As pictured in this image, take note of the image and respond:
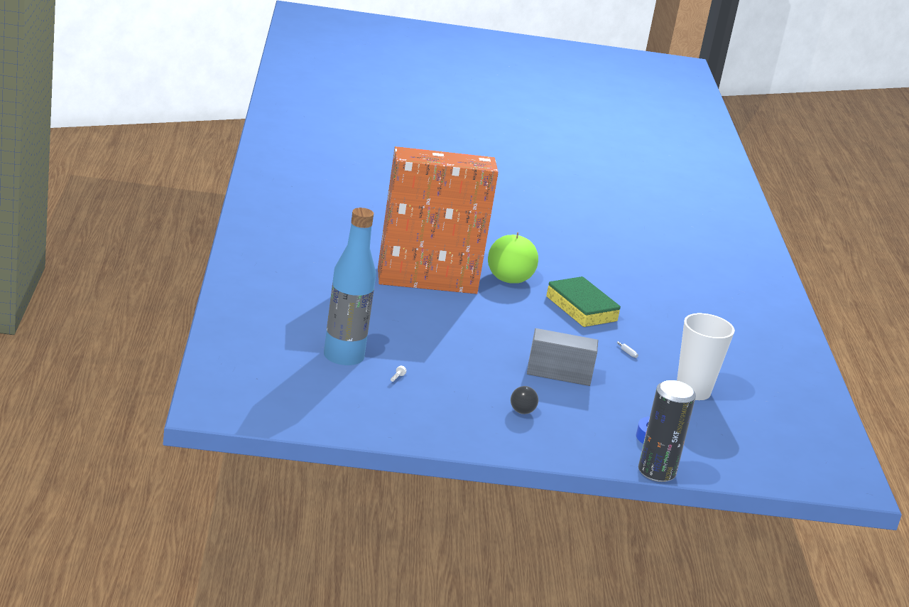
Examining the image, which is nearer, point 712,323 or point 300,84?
point 712,323

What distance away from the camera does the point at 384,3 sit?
4981 mm

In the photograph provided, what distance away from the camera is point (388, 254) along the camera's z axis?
8.692ft

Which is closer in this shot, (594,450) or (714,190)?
(594,450)

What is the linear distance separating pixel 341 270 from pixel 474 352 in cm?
26.9

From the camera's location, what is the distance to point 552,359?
2470 mm

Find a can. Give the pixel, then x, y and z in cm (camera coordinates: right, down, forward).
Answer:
(667, 431), at (28.3, 17.0, 223.9)

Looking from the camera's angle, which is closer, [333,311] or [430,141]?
[333,311]

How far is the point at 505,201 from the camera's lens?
3.03 m

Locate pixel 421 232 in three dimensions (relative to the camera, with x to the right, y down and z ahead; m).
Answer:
(-0.052, -0.111, 2.635)

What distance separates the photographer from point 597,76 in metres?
3.71

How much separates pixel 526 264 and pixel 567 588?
2.478 feet

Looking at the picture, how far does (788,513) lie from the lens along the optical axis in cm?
229.9

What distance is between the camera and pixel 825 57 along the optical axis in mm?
5889

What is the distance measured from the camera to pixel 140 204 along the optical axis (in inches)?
170.92

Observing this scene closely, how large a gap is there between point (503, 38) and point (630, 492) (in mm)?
1790

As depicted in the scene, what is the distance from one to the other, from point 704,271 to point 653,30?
183.2 cm

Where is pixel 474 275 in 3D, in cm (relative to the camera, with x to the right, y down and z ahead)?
(3.1, -4.5, 267.7)

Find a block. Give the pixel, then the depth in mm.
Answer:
(562,357), 2467 mm
